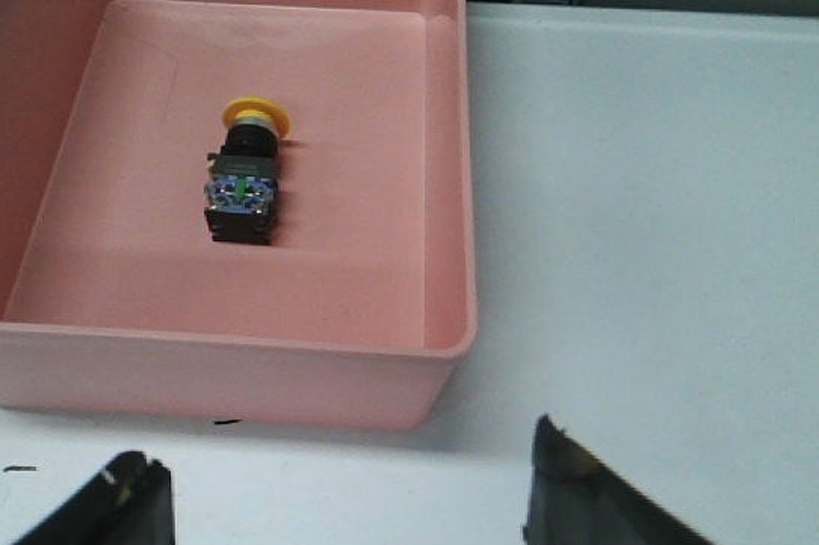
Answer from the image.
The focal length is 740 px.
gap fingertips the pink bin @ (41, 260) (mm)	328
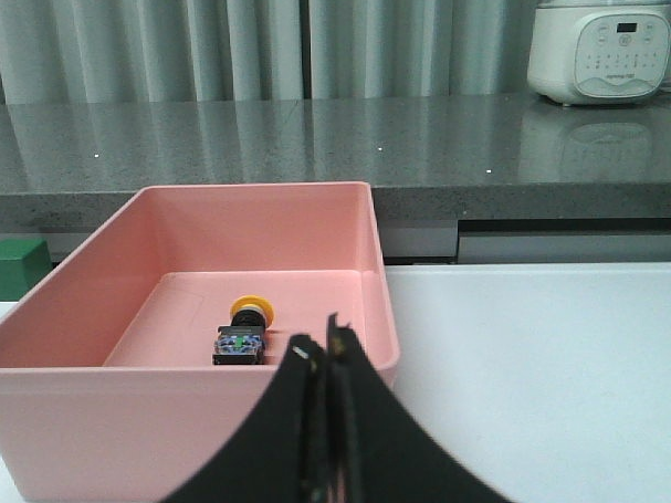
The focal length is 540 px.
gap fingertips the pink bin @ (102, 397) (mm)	216
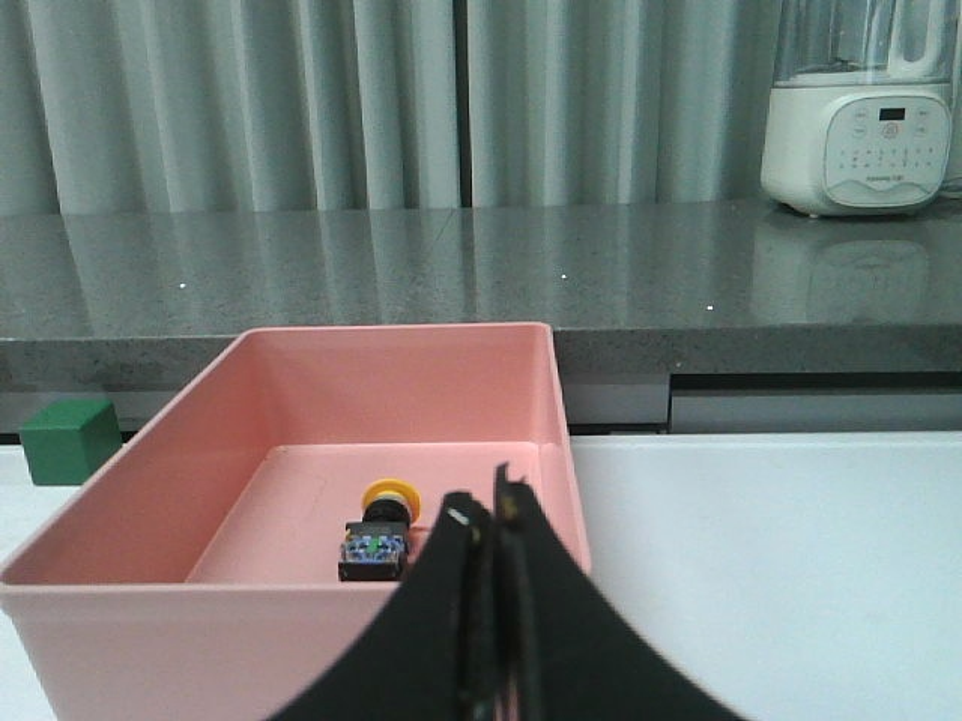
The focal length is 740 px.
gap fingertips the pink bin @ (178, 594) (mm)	215
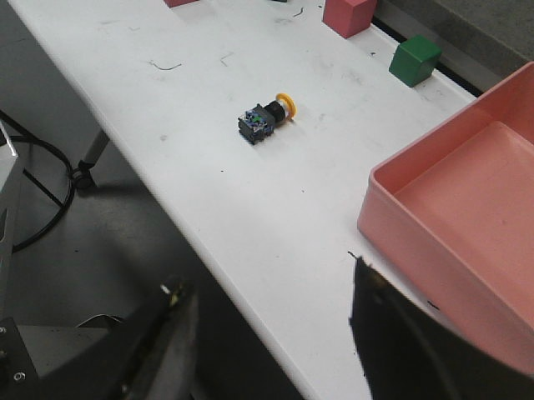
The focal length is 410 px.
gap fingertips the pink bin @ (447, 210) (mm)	444
